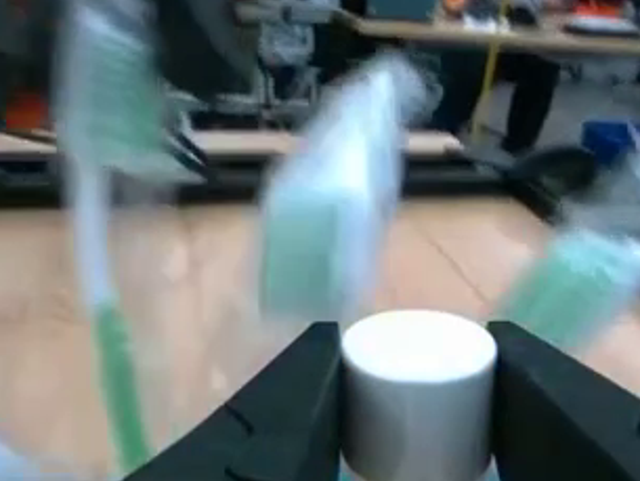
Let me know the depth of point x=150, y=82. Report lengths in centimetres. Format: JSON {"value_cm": 13.2}
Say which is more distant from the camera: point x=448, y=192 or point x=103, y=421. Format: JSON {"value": "point x=448, y=192"}
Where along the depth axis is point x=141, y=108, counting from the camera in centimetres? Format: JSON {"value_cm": 13.3}
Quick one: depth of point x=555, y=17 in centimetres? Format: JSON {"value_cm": 233.8}
